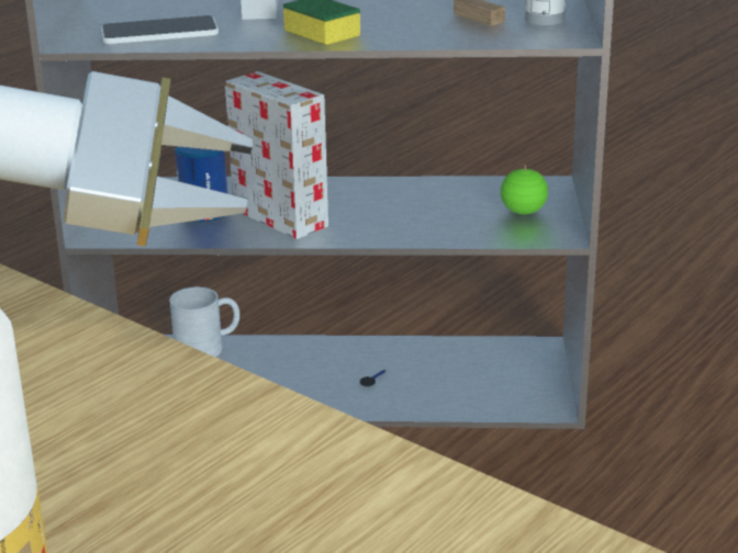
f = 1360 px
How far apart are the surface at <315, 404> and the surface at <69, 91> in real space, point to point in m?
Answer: 1.19 m.
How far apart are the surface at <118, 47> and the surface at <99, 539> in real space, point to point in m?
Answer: 1.16 m.
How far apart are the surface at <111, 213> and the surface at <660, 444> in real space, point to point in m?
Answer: 1.35 m.
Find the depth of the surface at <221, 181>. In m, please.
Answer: 2.03 m.
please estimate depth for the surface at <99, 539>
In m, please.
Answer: 0.80 m.
